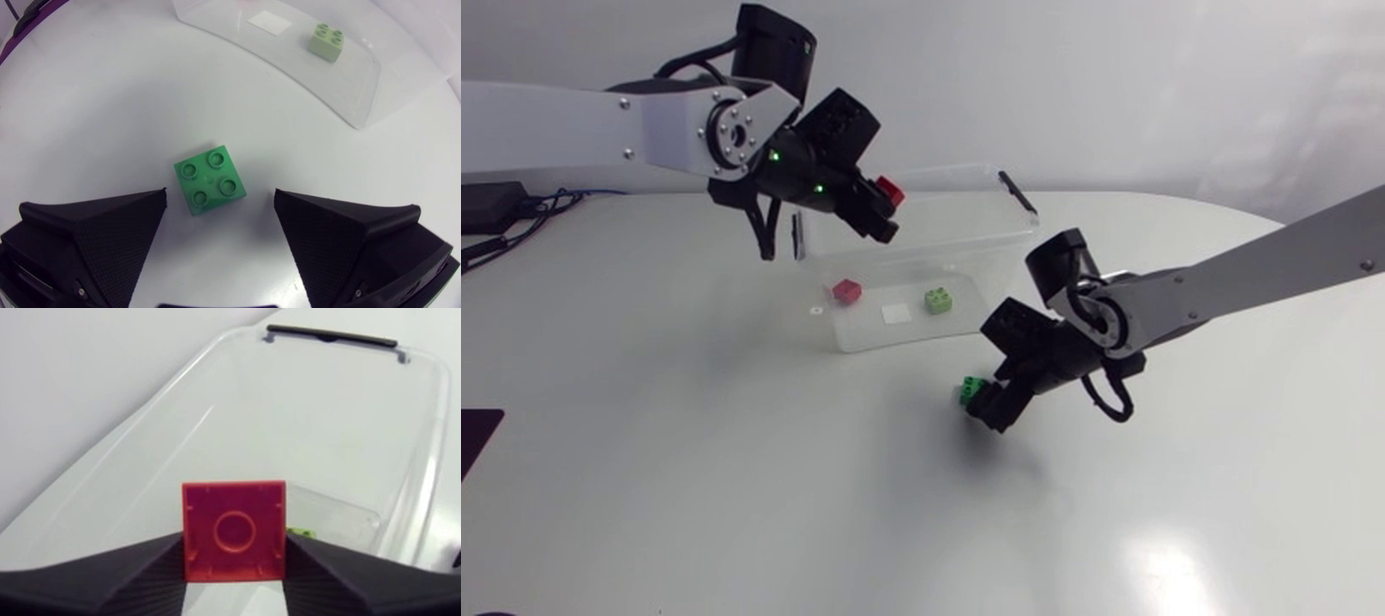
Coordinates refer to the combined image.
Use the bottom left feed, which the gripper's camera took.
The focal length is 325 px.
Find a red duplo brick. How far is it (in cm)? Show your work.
Position in the image: (235, 529)
Opposite edges: (183, 531), (284, 531)
Size in the image = 284 − 183 = 101 px
Actual size ≈ 3.2 cm
Depth = focal length × actual size ÷ size in the image = 325 × 3.2 ÷ 101 = 10.3 cm
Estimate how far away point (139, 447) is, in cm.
21.4
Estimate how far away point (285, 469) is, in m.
0.381
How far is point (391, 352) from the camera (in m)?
0.203
